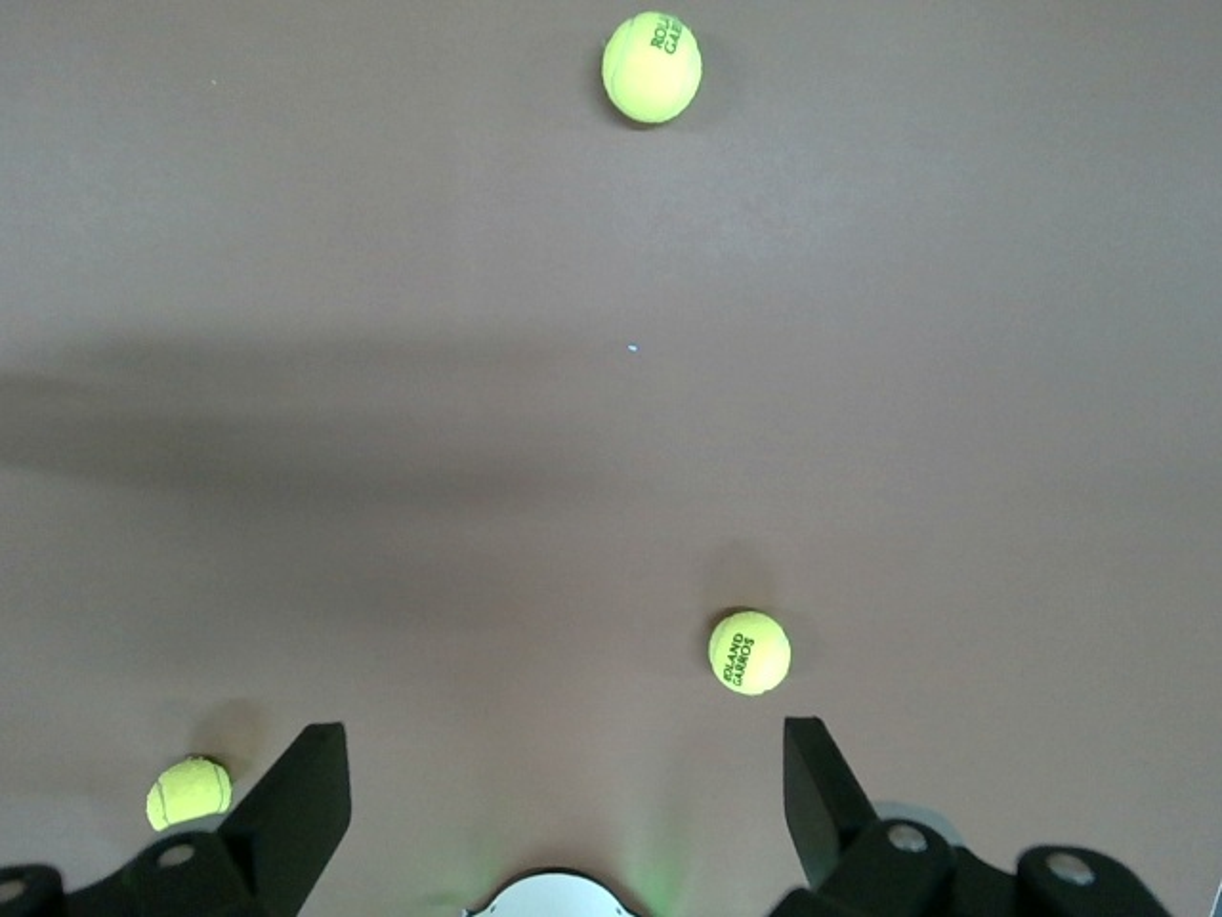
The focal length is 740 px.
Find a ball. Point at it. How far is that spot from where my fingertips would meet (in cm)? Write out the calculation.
Where the fingertips would meet: pixel (566, 730), depth ≈ 16.4 cm
Ball: pixel (749, 644), depth ≈ 60.7 cm
Forward = object depth - fingertip depth = 60.7 - 16.4 = 44.3 cm
Right of the fingertips ≈ 12.1 cm
Down from the fingertips ≈ 9.1 cm
Distance = √(forward² + right² + down²) = √(44.3² + 12.1² + 9.1²) = 46.8 cm
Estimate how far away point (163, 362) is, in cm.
58.9
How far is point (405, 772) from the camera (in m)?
0.698
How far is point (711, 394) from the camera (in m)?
0.604
